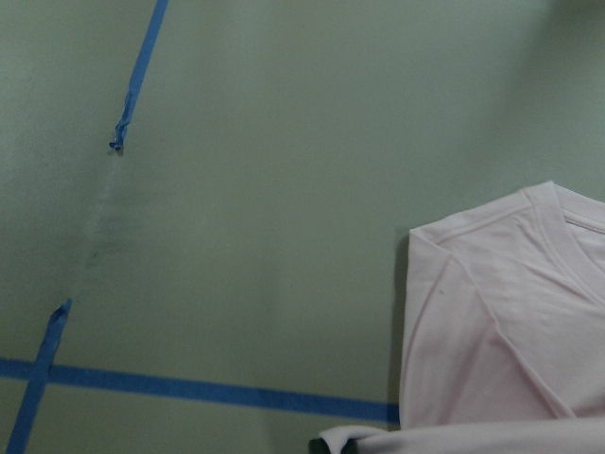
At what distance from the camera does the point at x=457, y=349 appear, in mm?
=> Somewhere near 252 mm.
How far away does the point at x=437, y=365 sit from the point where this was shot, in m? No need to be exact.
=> Depth: 0.25 m.
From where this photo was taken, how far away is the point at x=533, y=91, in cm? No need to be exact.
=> The point at x=533, y=91 sits about 34 cm away.
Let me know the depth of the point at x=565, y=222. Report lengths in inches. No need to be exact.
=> Its depth is about 12 in.
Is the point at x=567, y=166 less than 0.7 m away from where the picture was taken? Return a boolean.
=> true
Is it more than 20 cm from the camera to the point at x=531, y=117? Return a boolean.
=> true
